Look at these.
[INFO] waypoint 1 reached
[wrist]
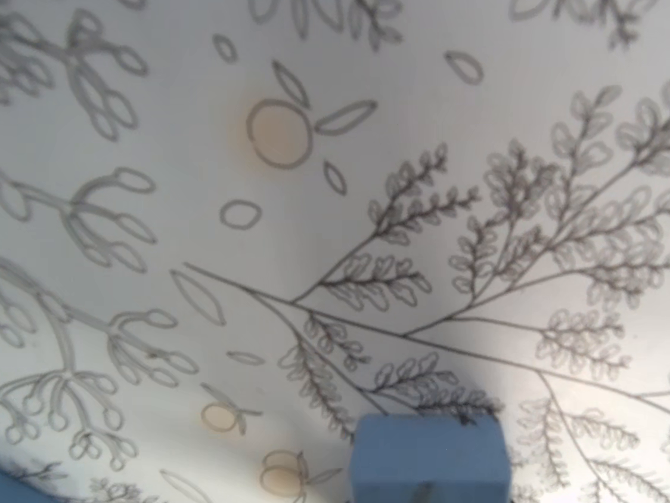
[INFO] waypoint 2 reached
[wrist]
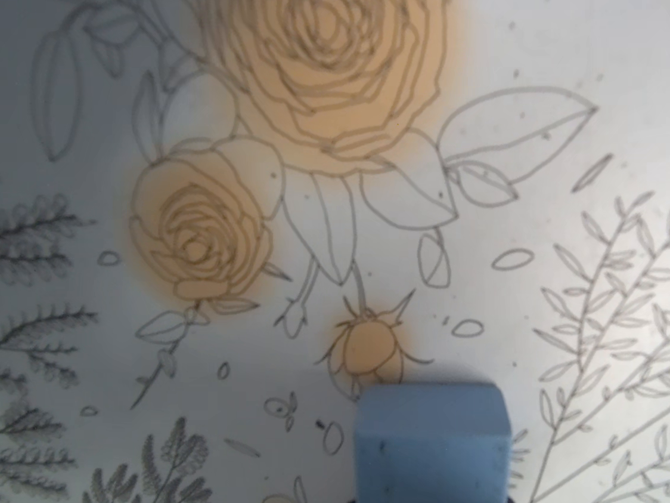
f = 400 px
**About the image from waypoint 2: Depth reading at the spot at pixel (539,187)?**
Estimated at 6.5cm.

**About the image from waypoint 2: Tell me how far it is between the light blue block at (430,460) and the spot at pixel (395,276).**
I'd say 3.2cm.

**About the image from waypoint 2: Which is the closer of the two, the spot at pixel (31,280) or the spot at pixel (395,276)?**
It looks like the spot at pixel (395,276) is nearer.

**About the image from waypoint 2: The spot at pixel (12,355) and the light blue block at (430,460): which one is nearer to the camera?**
Looks like the light blue block at (430,460).

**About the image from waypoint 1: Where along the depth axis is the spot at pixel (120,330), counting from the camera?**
Maybe 8.2cm.

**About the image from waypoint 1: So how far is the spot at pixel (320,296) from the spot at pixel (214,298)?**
Straight line: 1.9cm.

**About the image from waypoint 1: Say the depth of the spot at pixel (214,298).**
Around 7.6cm.

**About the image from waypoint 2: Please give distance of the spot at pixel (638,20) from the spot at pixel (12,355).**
Approximately 13.6cm.

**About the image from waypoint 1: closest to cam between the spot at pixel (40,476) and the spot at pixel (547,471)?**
The nearer one is the spot at pixel (547,471).

